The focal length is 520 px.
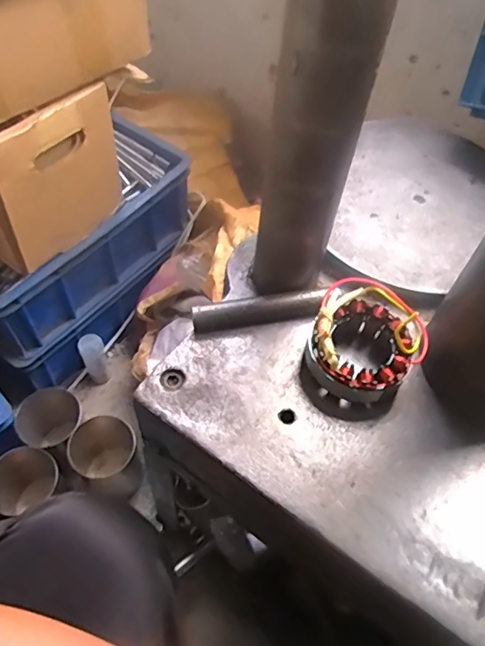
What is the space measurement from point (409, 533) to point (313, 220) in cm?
25.2

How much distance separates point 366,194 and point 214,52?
906 mm

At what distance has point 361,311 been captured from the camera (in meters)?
0.450

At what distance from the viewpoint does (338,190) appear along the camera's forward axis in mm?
411

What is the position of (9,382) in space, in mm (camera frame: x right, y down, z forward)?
(-391, 100, 867)

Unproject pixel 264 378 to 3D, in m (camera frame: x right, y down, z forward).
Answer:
(0.019, 0.048, 0.447)

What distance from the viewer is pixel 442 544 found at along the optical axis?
1.254 ft

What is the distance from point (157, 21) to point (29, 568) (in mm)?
1158

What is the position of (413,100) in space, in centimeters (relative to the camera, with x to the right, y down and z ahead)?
(29.8, -38.9, 90.0)

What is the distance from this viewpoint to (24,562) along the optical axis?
0.365 meters

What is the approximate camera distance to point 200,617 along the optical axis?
731 millimetres

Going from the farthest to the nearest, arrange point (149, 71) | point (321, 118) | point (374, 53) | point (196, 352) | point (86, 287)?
1. point (149, 71)
2. point (86, 287)
3. point (196, 352)
4. point (321, 118)
5. point (374, 53)

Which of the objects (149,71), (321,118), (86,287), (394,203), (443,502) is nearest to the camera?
(321,118)

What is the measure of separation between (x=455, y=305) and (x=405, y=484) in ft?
0.487

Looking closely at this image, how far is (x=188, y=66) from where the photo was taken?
49.45 inches

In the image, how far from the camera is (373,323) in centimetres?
46.1

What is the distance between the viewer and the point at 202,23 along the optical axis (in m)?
1.213

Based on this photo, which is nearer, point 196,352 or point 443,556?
point 443,556

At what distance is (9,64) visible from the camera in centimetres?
50.7

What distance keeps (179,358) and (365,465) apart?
179 millimetres

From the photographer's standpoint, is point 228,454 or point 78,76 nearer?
point 228,454

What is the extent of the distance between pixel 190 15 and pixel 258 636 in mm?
1244

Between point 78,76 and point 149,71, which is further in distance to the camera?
point 149,71
